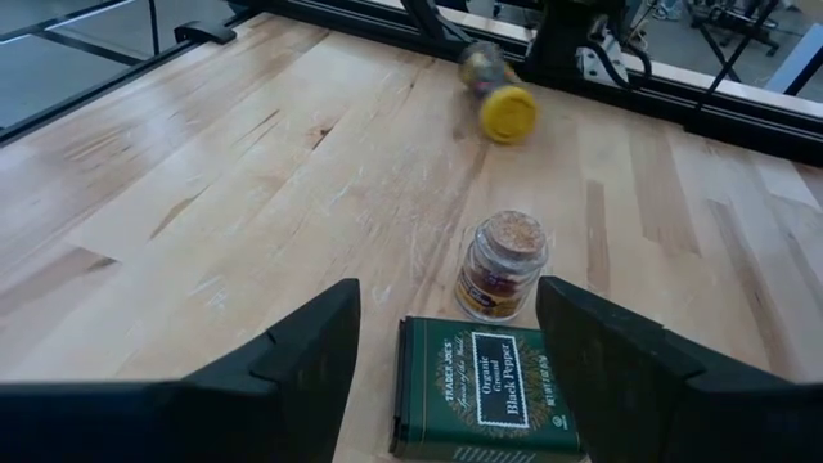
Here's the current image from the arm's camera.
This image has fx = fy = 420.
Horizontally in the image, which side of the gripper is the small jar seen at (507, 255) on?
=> right
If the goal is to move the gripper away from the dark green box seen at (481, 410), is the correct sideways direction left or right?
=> left
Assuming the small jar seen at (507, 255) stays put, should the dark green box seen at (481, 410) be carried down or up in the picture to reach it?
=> up
